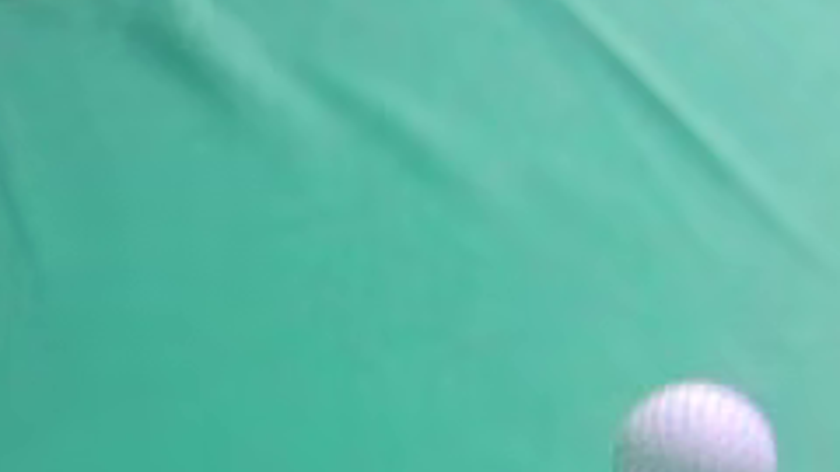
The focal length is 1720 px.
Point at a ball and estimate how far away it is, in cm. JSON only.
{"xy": [698, 456], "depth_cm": 41.6}
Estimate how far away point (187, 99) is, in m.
0.62
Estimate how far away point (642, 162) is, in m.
0.57
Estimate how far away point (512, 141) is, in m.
0.58
